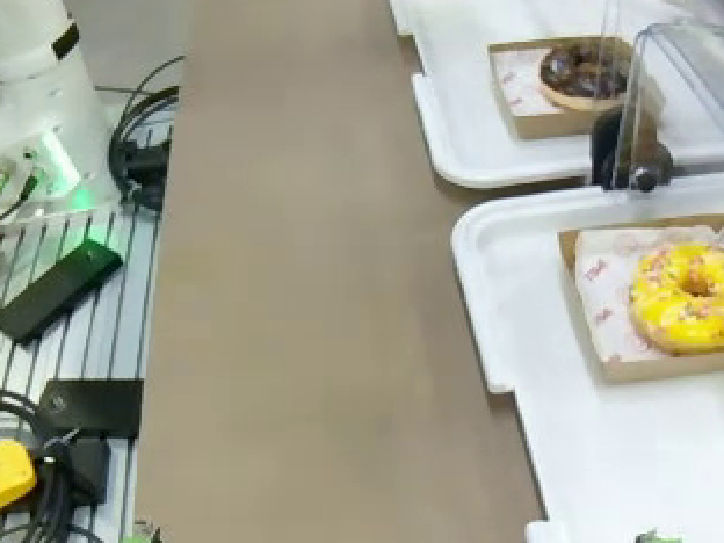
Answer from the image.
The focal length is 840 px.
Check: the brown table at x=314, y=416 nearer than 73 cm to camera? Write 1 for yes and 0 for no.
1
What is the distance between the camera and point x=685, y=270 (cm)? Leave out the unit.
55.9
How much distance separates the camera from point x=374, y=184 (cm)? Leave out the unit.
72.7
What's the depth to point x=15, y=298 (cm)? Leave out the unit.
87.4
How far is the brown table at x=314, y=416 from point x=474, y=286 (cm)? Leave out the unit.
14.4
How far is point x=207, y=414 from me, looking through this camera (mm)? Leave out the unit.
567
